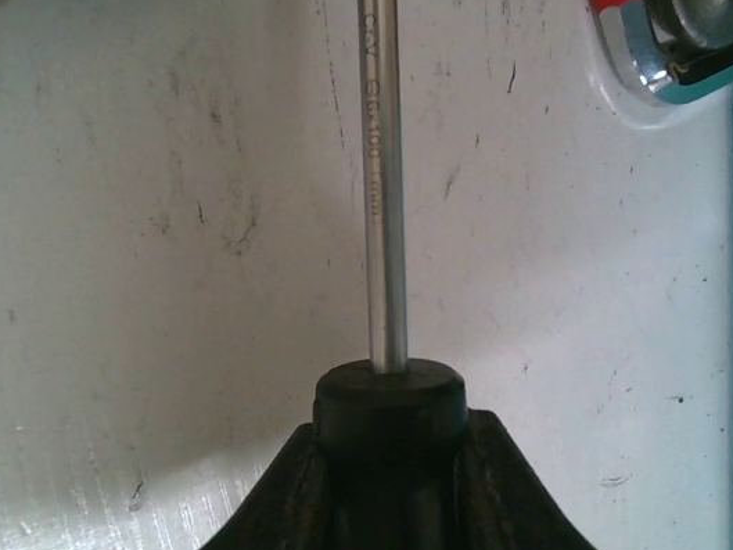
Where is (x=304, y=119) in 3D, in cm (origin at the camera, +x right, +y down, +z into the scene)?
(-1.2, -3.0, 10.4)

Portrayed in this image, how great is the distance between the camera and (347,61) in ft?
0.349

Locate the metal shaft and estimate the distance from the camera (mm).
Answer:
(383, 176), 82 mm

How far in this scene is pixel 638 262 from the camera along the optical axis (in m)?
0.148

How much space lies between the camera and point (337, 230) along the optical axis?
0.110m

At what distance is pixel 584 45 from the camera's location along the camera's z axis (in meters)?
0.132

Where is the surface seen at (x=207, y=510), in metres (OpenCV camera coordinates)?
(-0.030, 0.045, 0.104)

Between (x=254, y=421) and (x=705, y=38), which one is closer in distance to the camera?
(x=254, y=421)

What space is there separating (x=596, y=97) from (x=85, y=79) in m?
0.117

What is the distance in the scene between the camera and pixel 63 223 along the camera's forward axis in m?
0.089

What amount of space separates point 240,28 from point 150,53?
0.017 m

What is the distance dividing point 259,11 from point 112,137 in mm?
35

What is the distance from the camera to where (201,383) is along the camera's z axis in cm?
10.2

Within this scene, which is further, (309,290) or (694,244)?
(694,244)

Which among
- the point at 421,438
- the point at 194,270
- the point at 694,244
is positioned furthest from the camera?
the point at 694,244

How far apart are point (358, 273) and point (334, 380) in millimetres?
34

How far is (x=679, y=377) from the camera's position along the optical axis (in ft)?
0.531

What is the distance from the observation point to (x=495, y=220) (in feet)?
0.413
